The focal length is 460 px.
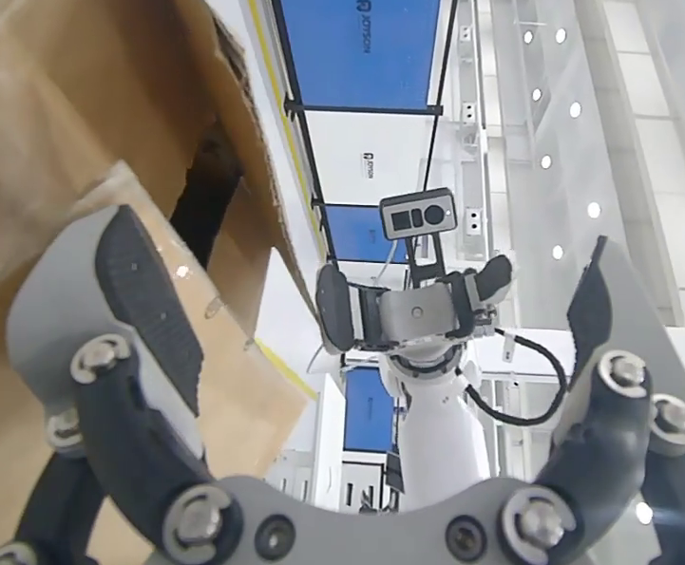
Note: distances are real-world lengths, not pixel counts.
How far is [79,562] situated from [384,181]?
3904mm

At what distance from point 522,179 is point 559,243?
1.019 m

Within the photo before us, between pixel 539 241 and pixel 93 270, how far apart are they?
6.341 metres

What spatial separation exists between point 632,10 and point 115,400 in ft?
20.350

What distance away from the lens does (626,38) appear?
4.404m

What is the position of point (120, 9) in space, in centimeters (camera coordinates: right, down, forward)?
(-8.5, -10.3, 16.1)

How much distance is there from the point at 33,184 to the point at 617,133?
19.243 ft

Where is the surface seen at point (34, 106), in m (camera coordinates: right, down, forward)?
(-0.092, -0.052, 0.131)

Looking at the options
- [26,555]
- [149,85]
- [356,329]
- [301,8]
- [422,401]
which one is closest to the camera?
[26,555]

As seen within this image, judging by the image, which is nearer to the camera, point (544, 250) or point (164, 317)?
point (164, 317)

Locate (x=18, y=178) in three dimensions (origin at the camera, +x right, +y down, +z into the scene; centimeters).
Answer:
(-9.3, -2.9, 12.9)

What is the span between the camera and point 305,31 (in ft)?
8.422

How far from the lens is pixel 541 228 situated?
19.198 ft

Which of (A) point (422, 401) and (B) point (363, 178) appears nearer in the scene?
(A) point (422, 401)

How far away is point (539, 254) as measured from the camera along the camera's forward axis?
5813 millimetres

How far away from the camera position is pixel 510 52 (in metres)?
6.124

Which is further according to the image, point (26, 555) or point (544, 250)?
point (544, 250)

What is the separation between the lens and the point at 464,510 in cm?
6.5

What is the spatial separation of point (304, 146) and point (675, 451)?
361.8 cm

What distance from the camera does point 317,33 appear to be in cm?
257.2

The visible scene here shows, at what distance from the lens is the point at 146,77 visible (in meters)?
0.184

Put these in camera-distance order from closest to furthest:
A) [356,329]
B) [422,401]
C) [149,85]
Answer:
1. [149,85]
2. [356,329]
3. [422,401]

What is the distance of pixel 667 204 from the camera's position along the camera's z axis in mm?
4134
